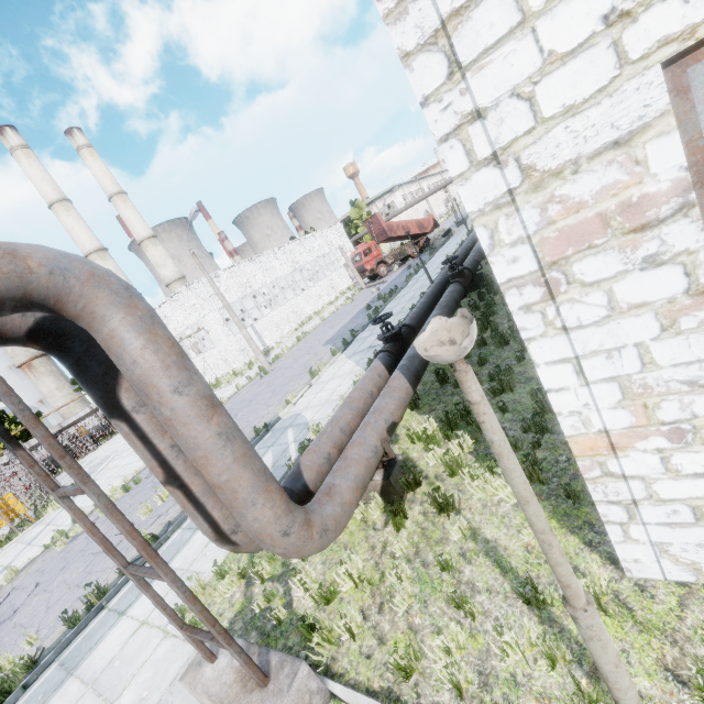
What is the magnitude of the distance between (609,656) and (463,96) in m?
3.65

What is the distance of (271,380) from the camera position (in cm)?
1984

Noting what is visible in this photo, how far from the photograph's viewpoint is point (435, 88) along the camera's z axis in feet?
7.22

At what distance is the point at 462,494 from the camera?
529 centimetres

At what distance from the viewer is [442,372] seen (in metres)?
8.66

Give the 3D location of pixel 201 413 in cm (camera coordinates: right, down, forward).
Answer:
(-152, 62, 356)

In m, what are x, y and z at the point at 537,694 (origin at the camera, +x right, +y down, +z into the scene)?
(1.56, 2.88, 2.96)

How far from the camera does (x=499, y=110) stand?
2.12m

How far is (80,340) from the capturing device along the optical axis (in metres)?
3.83

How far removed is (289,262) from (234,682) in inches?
1422

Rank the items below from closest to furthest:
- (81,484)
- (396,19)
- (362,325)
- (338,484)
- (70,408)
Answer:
1. (396,19)
2. (81,484)
3. (338,484)
4. (362,325)
5. (70,408)

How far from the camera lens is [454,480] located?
5637 millimetres

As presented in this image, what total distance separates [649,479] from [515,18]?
3308 mm

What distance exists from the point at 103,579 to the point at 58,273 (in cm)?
950

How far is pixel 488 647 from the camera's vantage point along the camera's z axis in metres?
3.42

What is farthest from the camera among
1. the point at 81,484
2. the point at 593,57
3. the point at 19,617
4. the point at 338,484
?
the point at 19,617

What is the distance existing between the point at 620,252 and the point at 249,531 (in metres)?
4.21

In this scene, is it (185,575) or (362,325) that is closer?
(185,575)

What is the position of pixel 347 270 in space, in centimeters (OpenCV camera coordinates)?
(-64, -1056, 4534)

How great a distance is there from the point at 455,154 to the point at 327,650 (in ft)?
17.5

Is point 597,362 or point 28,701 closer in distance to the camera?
point 597,362

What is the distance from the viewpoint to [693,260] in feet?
6.77

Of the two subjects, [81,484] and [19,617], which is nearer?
[81,484]
